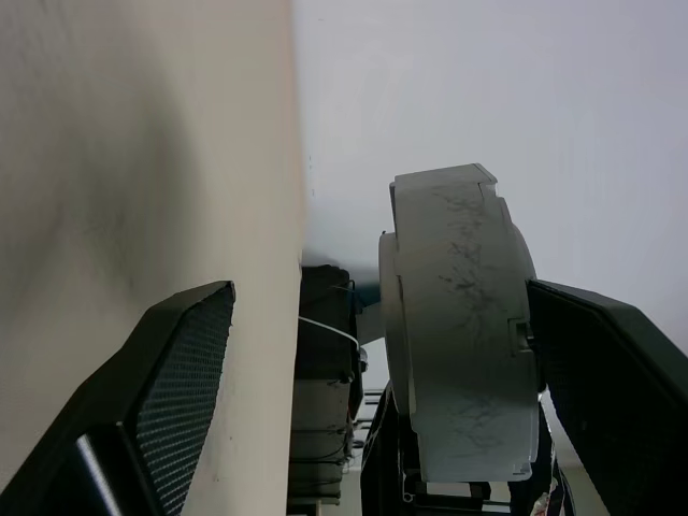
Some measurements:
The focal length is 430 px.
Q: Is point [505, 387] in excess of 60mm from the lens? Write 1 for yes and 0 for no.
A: 1
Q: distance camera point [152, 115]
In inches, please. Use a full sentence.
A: The distance from the camera to point [152, 115] is 7.2in.
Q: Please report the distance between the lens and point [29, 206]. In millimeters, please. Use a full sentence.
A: From where the picture was taken, point [29, 206] is about 108mm away.
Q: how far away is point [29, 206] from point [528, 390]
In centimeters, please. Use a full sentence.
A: Point [528, 390] and point [29, 206] are 13.1cm apart.
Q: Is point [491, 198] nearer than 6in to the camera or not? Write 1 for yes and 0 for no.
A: 1
